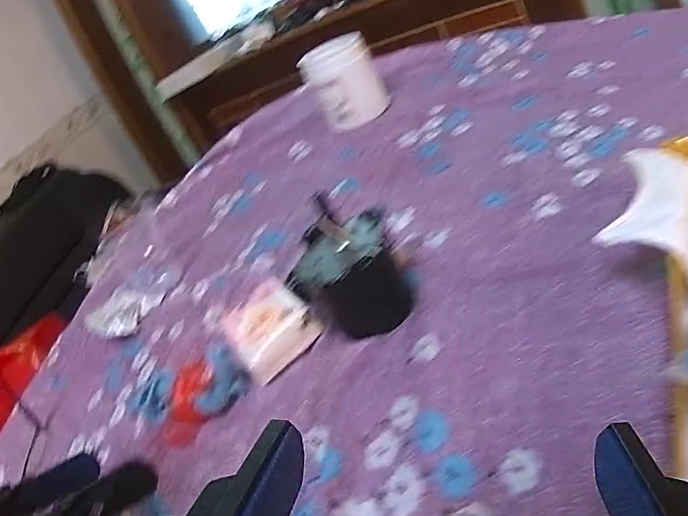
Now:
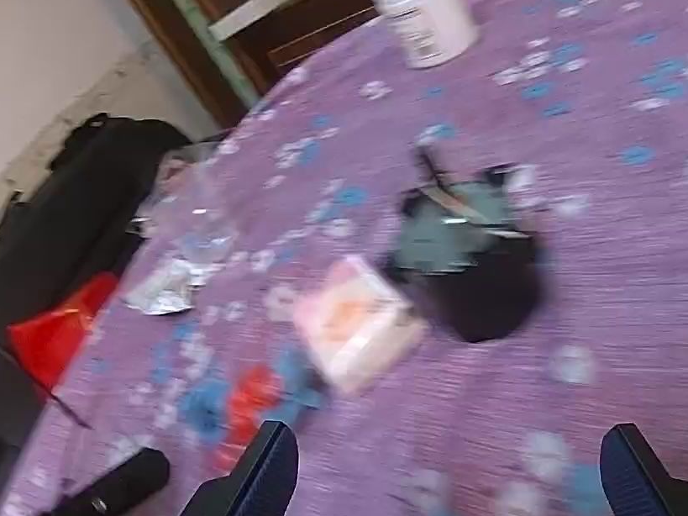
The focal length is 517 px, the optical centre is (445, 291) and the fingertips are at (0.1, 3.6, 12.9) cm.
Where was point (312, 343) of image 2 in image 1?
[237, 346]
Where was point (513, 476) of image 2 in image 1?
[380, 428]
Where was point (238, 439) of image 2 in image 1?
[175, 422]
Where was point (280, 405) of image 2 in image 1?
[212, 393]
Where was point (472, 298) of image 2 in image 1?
[353, 303]
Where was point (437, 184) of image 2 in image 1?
[329, 221]
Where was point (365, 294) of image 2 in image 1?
[276, 306]
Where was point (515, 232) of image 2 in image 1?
[380, 251]
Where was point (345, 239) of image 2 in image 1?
[267, 269]
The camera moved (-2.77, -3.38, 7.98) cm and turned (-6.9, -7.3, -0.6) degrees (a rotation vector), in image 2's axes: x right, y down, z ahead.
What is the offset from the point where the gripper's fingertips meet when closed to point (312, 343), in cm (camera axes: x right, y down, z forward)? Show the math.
Match in image 1: (237, 346)
Lens distortion: small
Corrected for the turn = (237, 346) rotated by (6.9, 7.3, 0.6) degrees = (311, 281)
Parallax in y = 281 - 343 = -62 px
Pixels from centre = 281 - 291 = -10 px
Depth = (focal length * move down - pixels from centre * move ahead) / parallax = (517 * (-3.38) - (-10) * 7.98) / (-62) = (-1747.46 - (-79.8)) / (-62) = -1667.66 / (-62) = 26.9 cm
Right of the camera ~ -7.1 cm
Down from the camera ~ 2.8 cm
Offset = (right, down, depth) - fingertips = (-7.1, 2.8, 26.9) - (0.1, 3.6, 12.9) = (-7.2, -0.8, 14.0) cm
Between the fingers? no
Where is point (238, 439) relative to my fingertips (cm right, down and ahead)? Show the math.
Match in image 1: (175, 422)
Lens distortion: large, but it has little effect on this depth
Corrected for the turn = (175, 422) rotated by (6.9, 7.3, 0.6) degrees = (258, 350)
Parallax in y = 350 - 439 = -89 px
Pixels from centre = 350 - 291 = 59 px
Depth = (focal length * move down - pixels from centre * move ahead) / parallax = (517 * (-3.38) - 59 * 7.98) / (-89) = (-1747.46 - 470.82) / (-89) = -2218.28 / (-89) = 24.9 cm
Right of the camera ~ -10.9 cm
Down from the camera ~ 7.8 cm
Offset = (right, down, depth) - fingertips = (-10.9, 7.8, 24.9) - (0.1, 3.6, 12.9) = (-11.0, 4.2, 12.0) cm
Between the fingers? no
